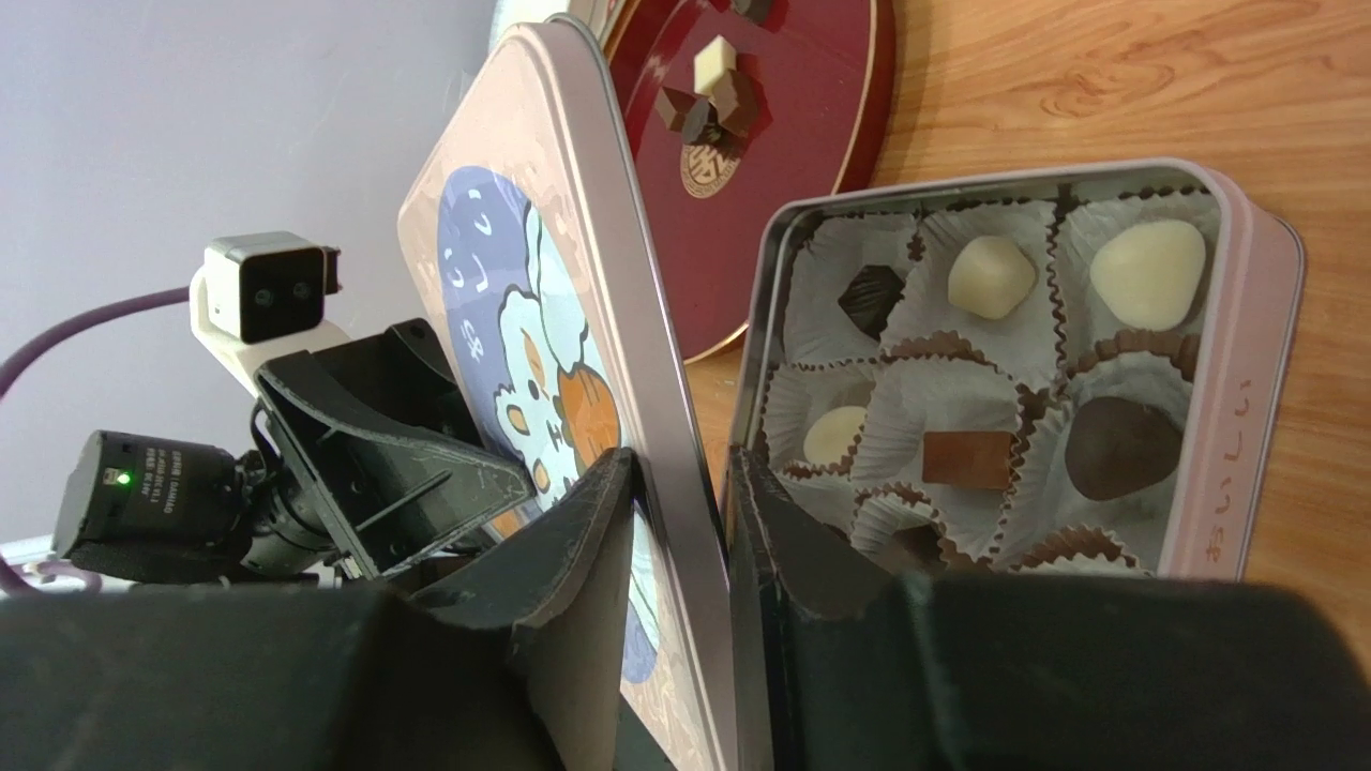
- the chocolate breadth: 1 inch.
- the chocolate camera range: 10 inches.
